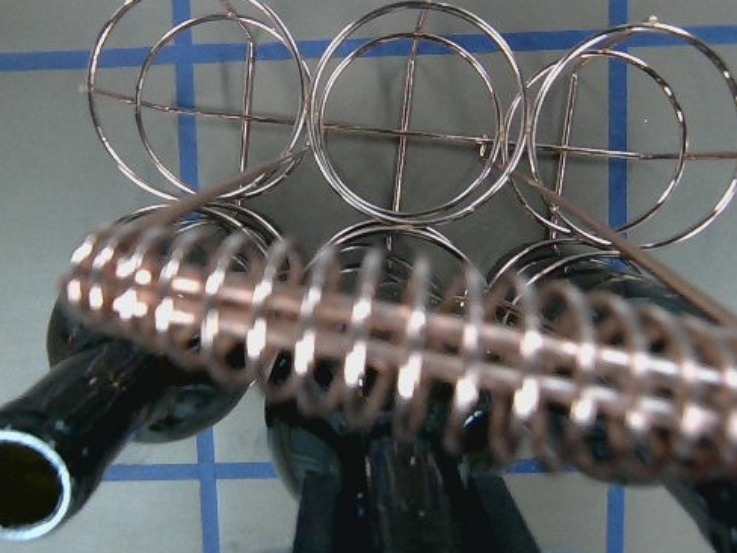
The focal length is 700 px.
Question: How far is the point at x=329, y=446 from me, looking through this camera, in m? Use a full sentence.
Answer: The point at x=329, y=446 lies at roughly 0.174 meters from the camera.

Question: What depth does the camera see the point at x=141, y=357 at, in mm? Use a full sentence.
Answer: From the viewpoint of this photo, the point at x=141, y=357 is 188 millimeters away.

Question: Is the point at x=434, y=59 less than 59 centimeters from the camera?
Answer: yes

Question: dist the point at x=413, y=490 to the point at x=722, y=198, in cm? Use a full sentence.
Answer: The distance from the point at x=413, y=490 to the point at x=722, y=198 is 31.9 centimeters.

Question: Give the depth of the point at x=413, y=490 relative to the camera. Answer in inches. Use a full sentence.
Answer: The point at x=413, y=490 appears at a camera distance of 5.5 inches.

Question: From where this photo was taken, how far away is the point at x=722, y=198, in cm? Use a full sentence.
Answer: The point at x=722, y=198 lies at roughly 38.4 centimeters from the camera.

